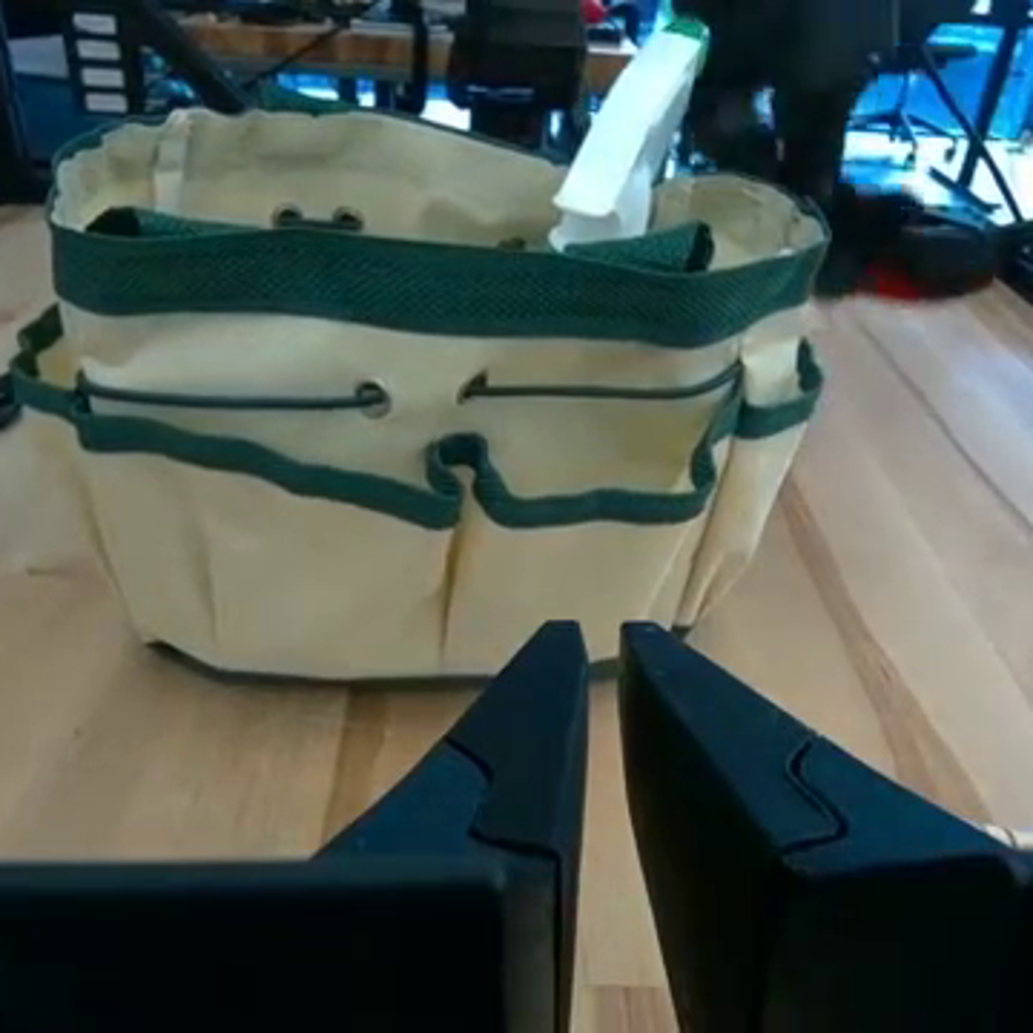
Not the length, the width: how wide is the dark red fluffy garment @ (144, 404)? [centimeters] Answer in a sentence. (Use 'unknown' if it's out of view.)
unknown
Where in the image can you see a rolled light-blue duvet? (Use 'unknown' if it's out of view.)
unknown
